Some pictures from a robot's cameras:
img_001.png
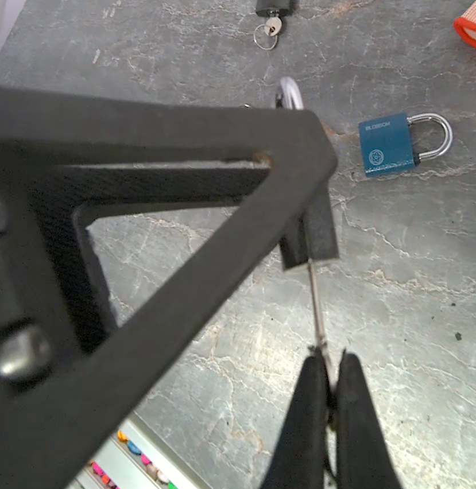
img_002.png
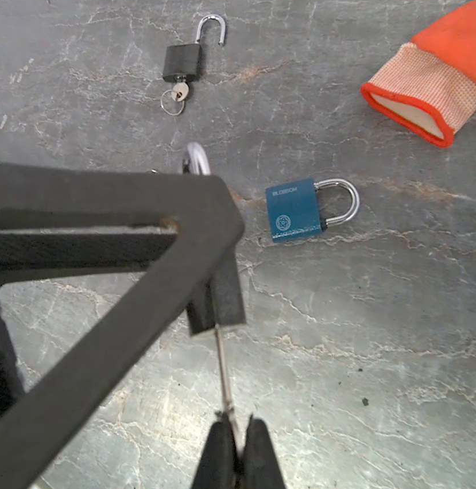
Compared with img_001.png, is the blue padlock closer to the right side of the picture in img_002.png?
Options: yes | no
no

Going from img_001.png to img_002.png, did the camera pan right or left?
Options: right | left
right

